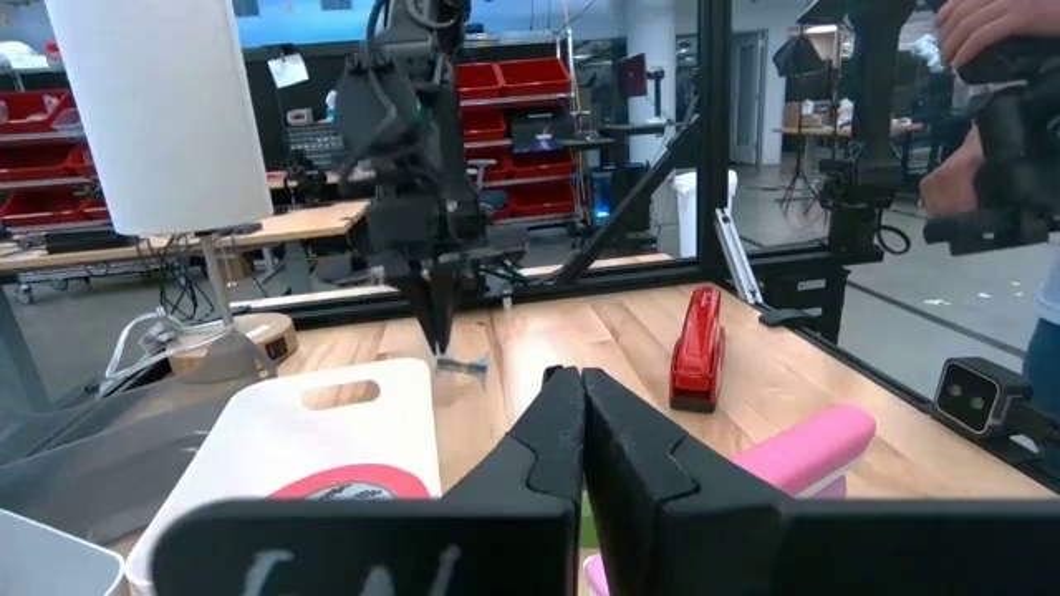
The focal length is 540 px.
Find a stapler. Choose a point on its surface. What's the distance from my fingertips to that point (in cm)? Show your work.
Where the fingertips would meet: at (584, 397), depth ~ 11.0 cm
Stapler: at (701, 341), depth ~ 48.7 cm
Forward = object depth - fingertip depth = 48.7 - 11.0 = 37.7 cm
Right of the fingertips ~ 14.2 cm
Down from the fingertips ~ 1.6 cm
Distance = sqrt(forward**2 + right**2 + down**2) = sqrt(37.7**2 + 14.2**2 + 1.6**2) = 40.3 cm
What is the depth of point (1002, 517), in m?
0.035
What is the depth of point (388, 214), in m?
0.412
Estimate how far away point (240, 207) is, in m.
0.576
